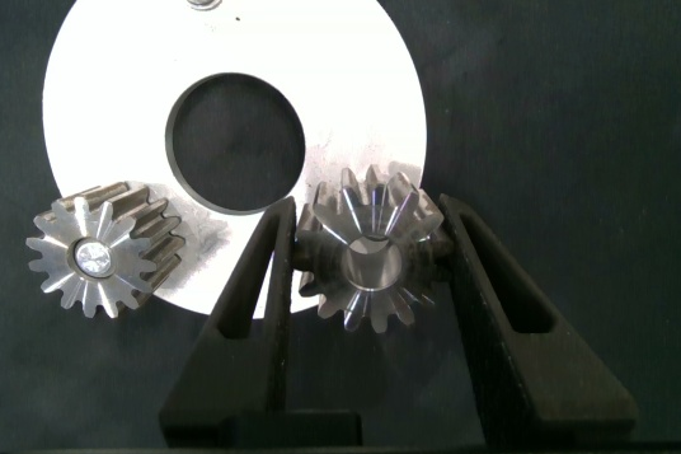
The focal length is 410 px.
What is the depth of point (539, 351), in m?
0.071
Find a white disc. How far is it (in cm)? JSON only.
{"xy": [140, 50], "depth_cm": 13.9}
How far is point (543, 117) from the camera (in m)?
0.151
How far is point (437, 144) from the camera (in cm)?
15.4
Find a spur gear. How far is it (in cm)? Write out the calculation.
Pixel: (106, 246)
Endpoints: (87, 191), (123, 305)
Size in the image = √((123 - 87)² + (305 - 191)²) = 120 px
Real size ≈ 3.8 cm
Depth = focal length · real size / size in the image = 410 · 3.8 / 120 = 13.0 cm
